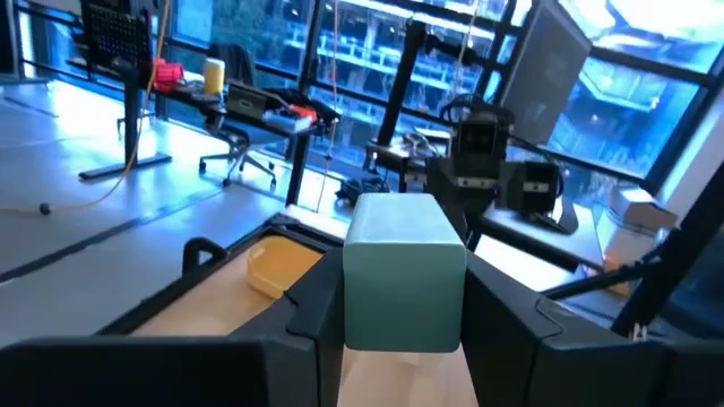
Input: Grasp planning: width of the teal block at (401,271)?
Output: 3.0 cm, roughly.
